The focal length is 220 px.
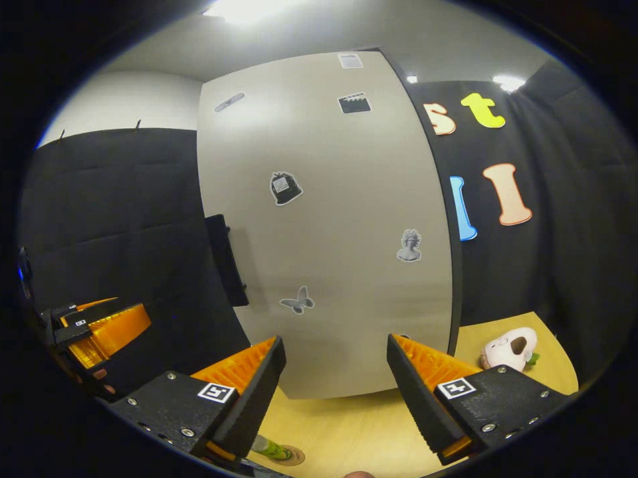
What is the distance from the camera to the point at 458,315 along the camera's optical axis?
0.965ft

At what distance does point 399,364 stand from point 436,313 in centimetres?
23.6

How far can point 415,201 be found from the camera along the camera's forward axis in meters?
0.27

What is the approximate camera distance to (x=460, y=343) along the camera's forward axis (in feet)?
1.61

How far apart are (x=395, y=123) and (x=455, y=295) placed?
0.32 metres

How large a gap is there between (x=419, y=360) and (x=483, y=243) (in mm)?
813

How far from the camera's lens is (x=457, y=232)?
0.28m

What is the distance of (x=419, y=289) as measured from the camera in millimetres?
286

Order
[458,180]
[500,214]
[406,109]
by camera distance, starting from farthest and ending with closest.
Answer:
[458,180]
[500,214]
[406,109]

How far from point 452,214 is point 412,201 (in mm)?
75

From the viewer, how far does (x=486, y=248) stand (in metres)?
0.65

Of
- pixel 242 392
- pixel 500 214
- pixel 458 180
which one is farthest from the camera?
pixel 458 180

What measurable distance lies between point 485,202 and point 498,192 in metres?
0.09

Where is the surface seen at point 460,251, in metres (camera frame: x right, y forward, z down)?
(0.221, 0.282, 0.022)

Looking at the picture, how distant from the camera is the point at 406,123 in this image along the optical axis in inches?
10.22

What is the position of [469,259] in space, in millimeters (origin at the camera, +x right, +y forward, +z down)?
(587, 682, 87)

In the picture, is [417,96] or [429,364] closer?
[429,364]

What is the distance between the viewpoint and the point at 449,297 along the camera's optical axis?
28.9 cm

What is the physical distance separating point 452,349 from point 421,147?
42.0 cm

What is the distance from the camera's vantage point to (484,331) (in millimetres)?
492

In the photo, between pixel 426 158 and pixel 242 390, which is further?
pixel 426 158

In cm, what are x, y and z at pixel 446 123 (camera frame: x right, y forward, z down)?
(60.9, 76.4, -65.3)

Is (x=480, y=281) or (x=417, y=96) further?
(x=480, y=281)
